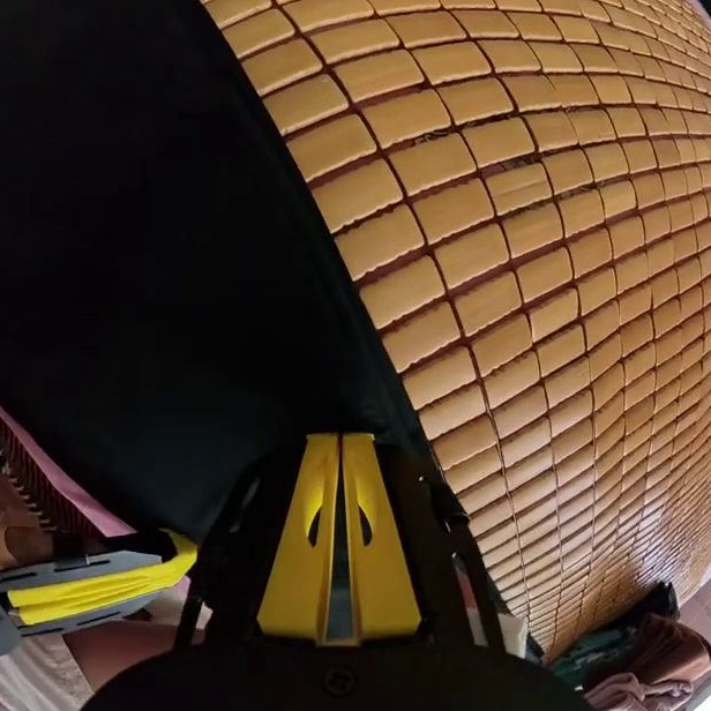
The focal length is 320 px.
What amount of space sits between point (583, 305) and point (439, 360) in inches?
4.04

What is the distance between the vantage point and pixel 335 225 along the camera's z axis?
13.7 cm

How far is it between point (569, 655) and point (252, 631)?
69.0 cm

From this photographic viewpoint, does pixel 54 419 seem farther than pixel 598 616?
No

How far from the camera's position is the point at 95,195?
0.105 m

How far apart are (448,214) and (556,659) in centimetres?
72.5

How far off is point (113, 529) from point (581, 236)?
1.088ft

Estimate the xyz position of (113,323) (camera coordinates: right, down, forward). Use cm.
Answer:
(-10.7, -1.9, 12.1)

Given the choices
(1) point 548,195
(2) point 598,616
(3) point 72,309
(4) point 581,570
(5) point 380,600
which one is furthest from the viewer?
(2) point 598,616

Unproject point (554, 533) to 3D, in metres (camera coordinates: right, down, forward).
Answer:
(0.176, 0.144, 0.219)

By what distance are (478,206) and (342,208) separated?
0.066 meters

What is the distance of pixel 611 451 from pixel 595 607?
0.345 metres

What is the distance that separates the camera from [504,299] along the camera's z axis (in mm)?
161

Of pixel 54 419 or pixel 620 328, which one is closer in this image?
pixel 54 419

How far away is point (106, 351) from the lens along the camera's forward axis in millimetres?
124

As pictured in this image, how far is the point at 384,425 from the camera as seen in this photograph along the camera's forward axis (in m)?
0.154

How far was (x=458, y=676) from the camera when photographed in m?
0.034

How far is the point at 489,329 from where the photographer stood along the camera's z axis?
16.4cm

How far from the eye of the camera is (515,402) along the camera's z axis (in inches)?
7.03

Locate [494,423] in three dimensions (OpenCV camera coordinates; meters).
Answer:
(0.083, 0.037, 0.179)

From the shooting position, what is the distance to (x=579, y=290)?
6.58 inches

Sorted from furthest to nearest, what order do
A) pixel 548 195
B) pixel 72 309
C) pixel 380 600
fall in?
pixel 548 195 > pixel 72 309 > pixel 380 600
